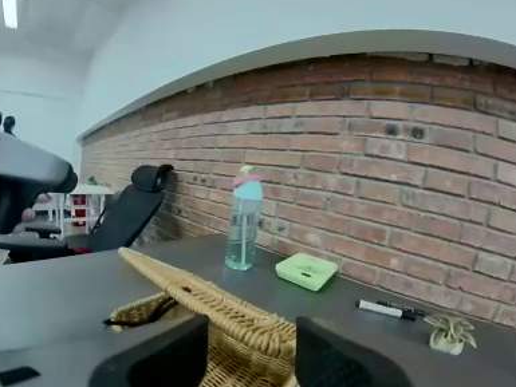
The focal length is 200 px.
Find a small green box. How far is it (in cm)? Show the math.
Position in the image: (303, 269)
Edges: (283, 261), (328, 279)
Size in pixels = √((328 - 283)² + (279 - 261)²) = 48 px
True size ≈ 13.1 cm
Depth = focal length × true size / size in pixels = 200 × 13.1 / 48 = 54.6 cm
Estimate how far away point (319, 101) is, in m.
0.584
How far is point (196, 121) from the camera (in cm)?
93.7
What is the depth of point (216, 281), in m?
0.463
